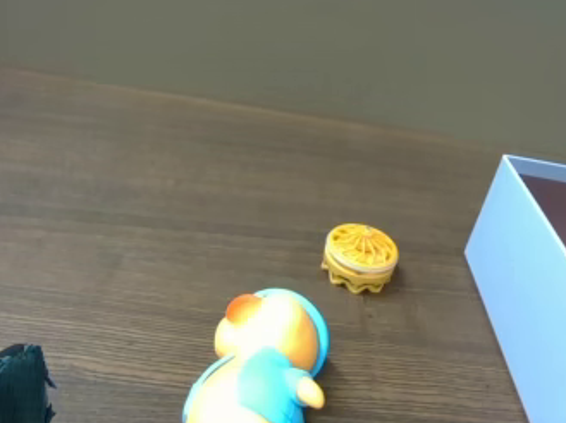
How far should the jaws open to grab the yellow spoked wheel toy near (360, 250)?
4.8 centimeters.
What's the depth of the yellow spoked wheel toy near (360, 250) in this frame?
38.4 centimeters.
